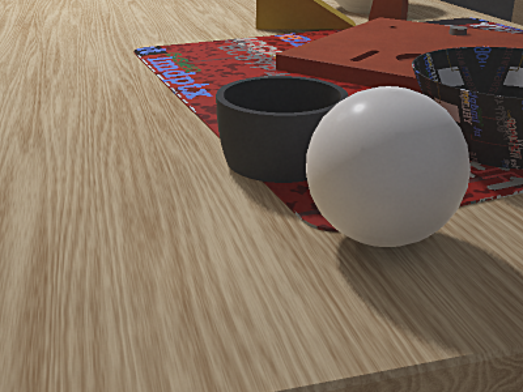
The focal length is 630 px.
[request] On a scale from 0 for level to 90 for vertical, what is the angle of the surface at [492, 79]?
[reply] 62°
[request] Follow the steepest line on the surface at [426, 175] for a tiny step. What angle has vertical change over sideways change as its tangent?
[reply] 75°
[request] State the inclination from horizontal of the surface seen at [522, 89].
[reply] 61°
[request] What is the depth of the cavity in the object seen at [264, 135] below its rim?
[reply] 3.5 cm
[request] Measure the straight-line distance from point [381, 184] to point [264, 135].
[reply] 9.3 cm
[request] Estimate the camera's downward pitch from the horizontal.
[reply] 27°
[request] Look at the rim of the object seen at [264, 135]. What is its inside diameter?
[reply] 6.3 cm
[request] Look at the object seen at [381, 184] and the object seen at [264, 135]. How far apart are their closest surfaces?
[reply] 2.6 cm
